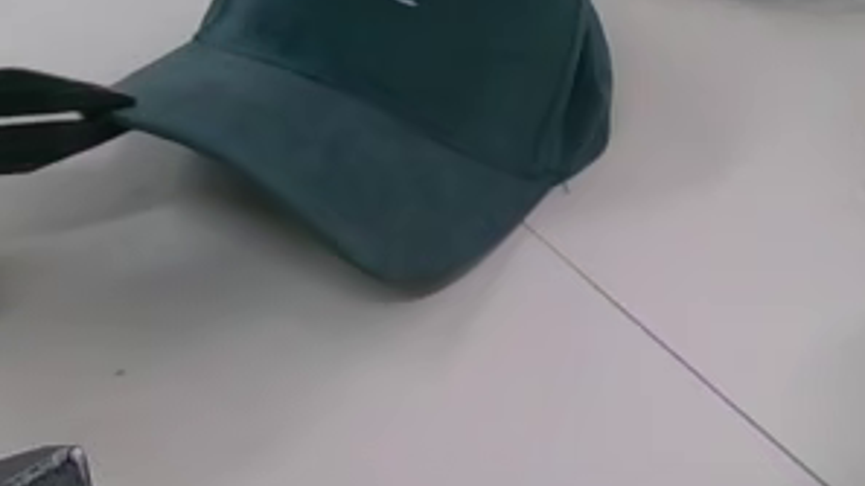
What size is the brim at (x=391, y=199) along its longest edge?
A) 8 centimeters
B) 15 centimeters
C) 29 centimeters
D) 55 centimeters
B
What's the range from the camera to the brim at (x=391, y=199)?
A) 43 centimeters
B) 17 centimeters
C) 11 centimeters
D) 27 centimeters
A
